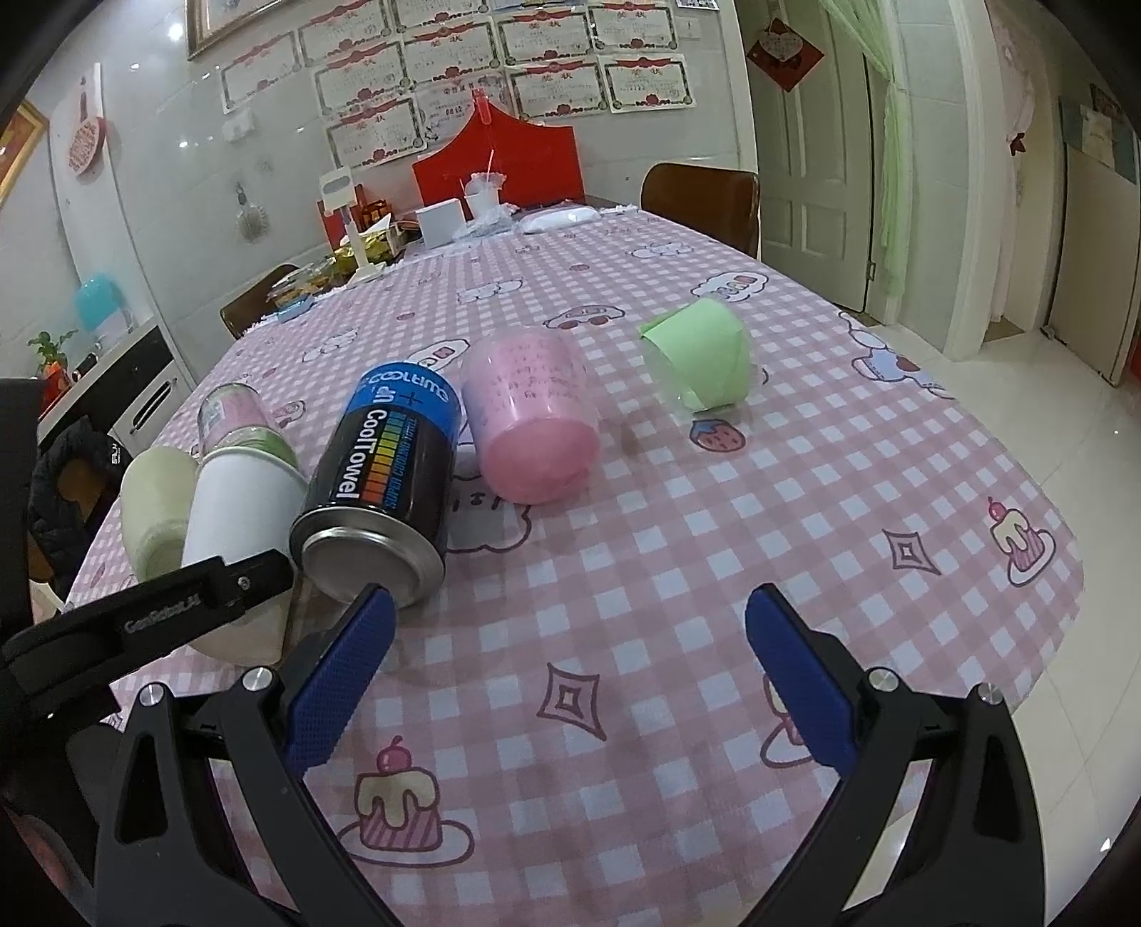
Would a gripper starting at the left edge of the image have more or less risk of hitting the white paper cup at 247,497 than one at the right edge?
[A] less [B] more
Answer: B
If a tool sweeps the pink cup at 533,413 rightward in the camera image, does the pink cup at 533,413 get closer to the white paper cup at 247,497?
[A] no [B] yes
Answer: A
